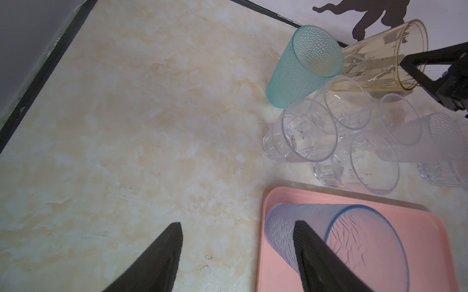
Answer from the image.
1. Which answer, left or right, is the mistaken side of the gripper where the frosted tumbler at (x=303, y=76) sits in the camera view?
left
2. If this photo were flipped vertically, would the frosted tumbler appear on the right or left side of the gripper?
right
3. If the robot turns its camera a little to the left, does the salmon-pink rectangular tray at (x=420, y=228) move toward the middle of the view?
no
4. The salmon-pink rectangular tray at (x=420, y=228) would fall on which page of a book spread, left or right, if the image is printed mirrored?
left
